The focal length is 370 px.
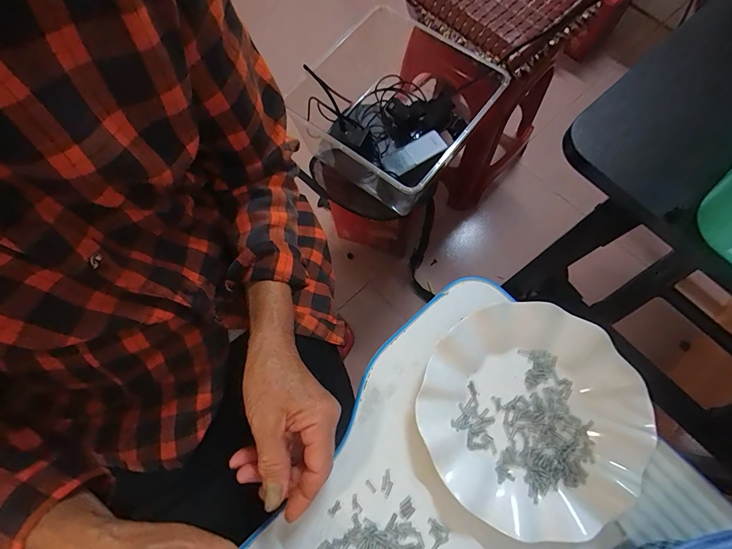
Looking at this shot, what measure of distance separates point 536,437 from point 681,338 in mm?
990

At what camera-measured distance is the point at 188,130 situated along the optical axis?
0.262m

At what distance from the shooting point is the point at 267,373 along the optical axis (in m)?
0.291

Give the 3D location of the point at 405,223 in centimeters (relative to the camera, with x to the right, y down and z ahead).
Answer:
(8.9, -11.6, 83.9)

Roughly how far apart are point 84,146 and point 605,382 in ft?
1.348

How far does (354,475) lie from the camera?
0.317 meters

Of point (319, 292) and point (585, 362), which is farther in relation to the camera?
point (319, 292)

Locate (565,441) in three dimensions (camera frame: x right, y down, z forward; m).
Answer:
(0.169, 0.142, 0.315)

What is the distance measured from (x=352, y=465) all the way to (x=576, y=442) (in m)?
0.192

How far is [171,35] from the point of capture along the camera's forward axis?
21.5cm

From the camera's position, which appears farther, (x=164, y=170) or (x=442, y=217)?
(x=442, y=217)

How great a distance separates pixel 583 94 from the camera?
3.996ft

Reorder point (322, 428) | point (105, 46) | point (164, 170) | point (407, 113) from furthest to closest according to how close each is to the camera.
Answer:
point (407, 113) > point (322, 428) > point (164, 170) > point (105, 46)

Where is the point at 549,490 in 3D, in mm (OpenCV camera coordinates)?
(148, 175, 300)

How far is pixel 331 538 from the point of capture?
0.994 feet

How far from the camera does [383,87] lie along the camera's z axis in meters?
0.819

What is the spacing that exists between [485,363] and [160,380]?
1.077 ft

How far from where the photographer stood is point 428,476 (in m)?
0.315

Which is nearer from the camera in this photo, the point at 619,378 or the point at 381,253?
the point at 619,378

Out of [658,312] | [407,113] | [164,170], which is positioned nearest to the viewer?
[164,170]

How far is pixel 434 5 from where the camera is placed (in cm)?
70.6

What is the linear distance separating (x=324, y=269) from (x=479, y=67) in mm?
507

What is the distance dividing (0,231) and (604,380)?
43.7cm
